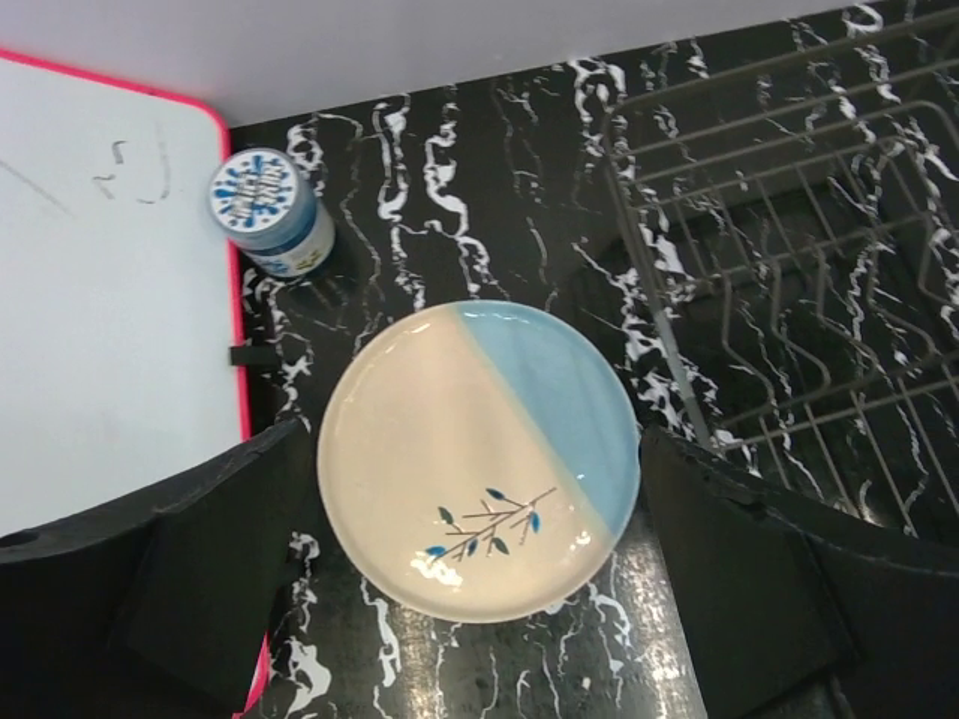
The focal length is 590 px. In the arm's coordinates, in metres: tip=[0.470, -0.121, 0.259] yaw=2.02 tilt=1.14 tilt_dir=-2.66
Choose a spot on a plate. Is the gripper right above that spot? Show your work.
Plate: pixel (477, 460)
Where the gripper would land: (499, 496)
Offset right in the image ≈ -0.015 m
Offset up in the image ≈ 0.023 m
Image right, in the arm's axes = (cos(yaw), sin(yaw)) = (cos(2.02), sin(2.02)) = (-0.434, 0.901)
Image up, in the arm's axes = (-sin(yaw), cos(yaw)) = (-0.901, -0.434)
Move = offset right × image right + offset up × image up = -0.015 × (-0.434, 0.901) + 0.023 × (-0.901, -0.434) = (-0.014, -0.023) m
Target = tip + move = (0.470, -0.121) + (-0.014, -0.023) = (0.456, -0.144) m
Length of the move = √((-0.014)² + (-0.023)²) = 0.027 m
Lined up (within 0.02 m)? 0.027 ≥ 0.02, so no
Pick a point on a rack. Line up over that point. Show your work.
Rack: pixel (784, 186)
Where the gripper would land: (499, 496)
Offset right in the image ≈ 0.208 m
Offset up in the image ≈ 0.222 m
Image right, in the arm's axes = (cos(yaw), sin(yaw)) = (cos(2.02), sin(2.02)) = (-0.434, 0.901)
Image up, in the arm's axes = (-sin(yaw), cos(yaw)) = (-0.901, -0.434)
Move = offset right × image right + offset up × image up = 0.208 × (-0.434, 0.901) + 0.222 × (-0.901, -0.434) = (-0.290, 0.091) m
Target = tip + move = (0.470, -0.121) + (-0.290, 0.091) = (0.180, -0.030) m
Length of the move = √((-0.290)² + 0.091²) = 0.304 m
Lined up to begin with (within 0.02 m)? 0.304 ≥ 0.02, so no
